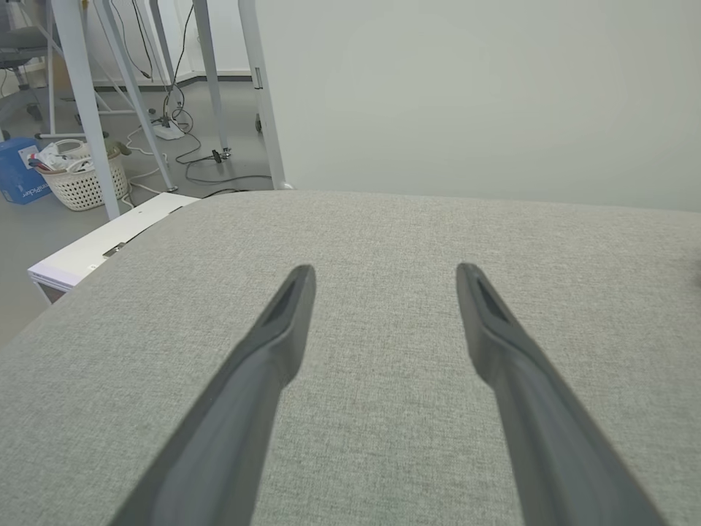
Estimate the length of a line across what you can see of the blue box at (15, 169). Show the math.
Actual size ~ 21.2 cm
Opposite edges: (6, 140), (27, 203)
Size in pixels = sqrt((27 - 6)**2 + (203 - 140)**2) = 66 px
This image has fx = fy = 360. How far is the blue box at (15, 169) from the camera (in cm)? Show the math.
Depth = focal length * actual size / size in pixels = 360 * 21.2 / 66 = 115.6 cm
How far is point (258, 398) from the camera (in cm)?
6.8
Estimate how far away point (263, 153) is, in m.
1.56
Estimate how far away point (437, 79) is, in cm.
53.8
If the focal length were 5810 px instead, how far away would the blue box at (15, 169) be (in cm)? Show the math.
Depth = focal length * actual size / size in pixels = 5810 * 21.2 / 66 = 1866.2 cm
